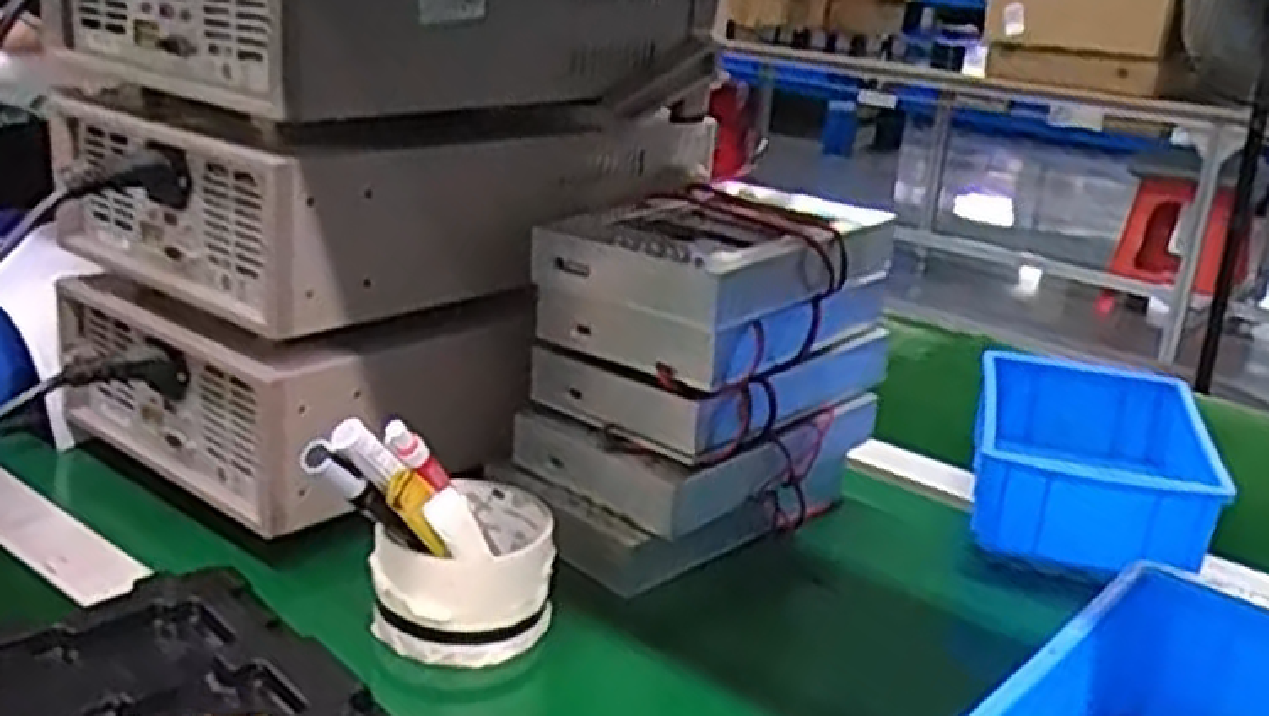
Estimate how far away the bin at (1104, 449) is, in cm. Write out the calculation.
Edges: (973, 491), (1237, 491)
Real size ≈ 16.7 cm
Size in pixels = 1237 - 973 = 264 px
Focal length ≈ 1230 px
Distance = focal length * real size / size in pixels = 1230 * 16.7 / 264 = 77.8 cm
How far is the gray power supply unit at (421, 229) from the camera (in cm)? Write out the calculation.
Edges: (49, 143), (711, 172)
Real size ≈ 39.0 cm
Size in pixels = sqrt((711 - 49)^2 + (172 - 143)^2) = 663 px
Distance = focal length * real size / size in pixels = 1230 * 39.0 / 663 = 72.4 cm
